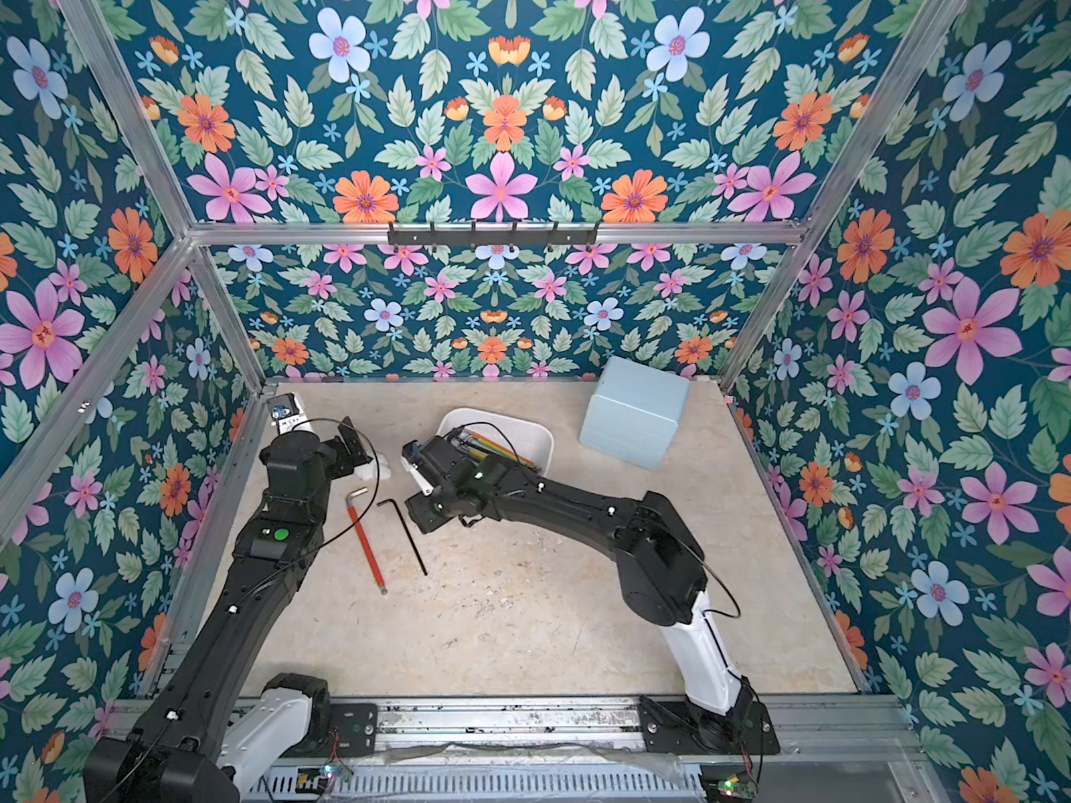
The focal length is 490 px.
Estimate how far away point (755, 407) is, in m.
1.153
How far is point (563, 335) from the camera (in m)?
1.168
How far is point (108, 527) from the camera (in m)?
0.782
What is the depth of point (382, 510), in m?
0.999
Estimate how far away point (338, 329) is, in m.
1.153
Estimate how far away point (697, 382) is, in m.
1.237
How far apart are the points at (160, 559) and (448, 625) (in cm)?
54.6
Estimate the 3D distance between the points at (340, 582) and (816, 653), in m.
0.837
